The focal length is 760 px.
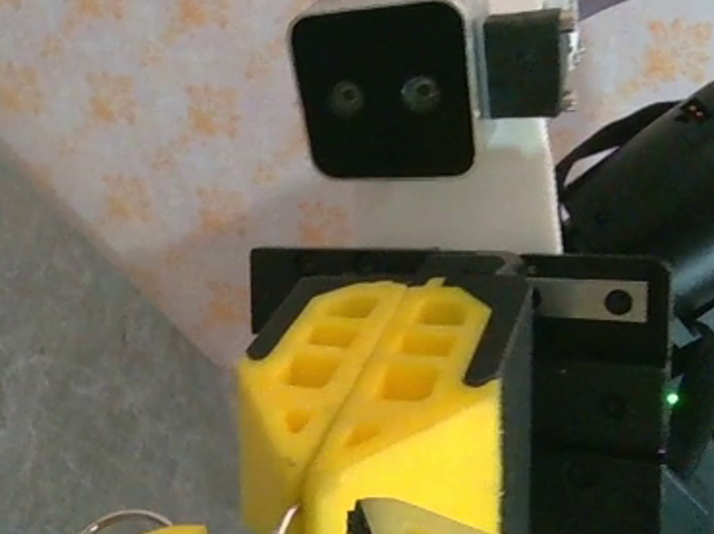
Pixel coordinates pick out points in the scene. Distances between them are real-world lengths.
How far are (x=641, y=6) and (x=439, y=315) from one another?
20.29 inches

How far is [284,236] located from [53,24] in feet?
0.92

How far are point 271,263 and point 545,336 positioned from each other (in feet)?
0.23

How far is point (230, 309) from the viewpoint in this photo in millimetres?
736

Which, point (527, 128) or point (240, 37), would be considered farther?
point (240, 37)

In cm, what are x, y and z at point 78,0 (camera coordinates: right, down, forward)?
(-24.1, -23.1, 63.0)

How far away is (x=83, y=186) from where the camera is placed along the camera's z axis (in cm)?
70.1

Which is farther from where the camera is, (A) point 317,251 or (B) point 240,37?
(B) point 240,37

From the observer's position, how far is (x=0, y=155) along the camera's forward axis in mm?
645

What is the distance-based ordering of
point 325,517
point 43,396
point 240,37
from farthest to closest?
point 240,37, point 43,396, point 325,517

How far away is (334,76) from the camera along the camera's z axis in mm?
175

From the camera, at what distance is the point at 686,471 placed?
0.27 metres

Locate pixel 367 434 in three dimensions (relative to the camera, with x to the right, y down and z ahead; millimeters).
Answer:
(1, 27, 125)

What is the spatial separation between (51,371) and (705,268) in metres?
0.45

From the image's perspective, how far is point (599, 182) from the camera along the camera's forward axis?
25.3 centimetres

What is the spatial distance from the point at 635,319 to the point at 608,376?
0.01 meters

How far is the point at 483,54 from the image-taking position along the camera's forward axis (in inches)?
6.73

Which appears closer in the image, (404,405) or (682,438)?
(404,405)

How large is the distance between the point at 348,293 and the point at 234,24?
515 mm

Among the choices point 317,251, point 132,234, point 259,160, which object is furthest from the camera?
point 132,234

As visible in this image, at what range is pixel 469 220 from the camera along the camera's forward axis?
192mm

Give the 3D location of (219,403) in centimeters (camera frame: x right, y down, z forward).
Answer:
(-12.6, 12.4, 68.1)

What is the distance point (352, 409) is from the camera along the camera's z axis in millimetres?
128
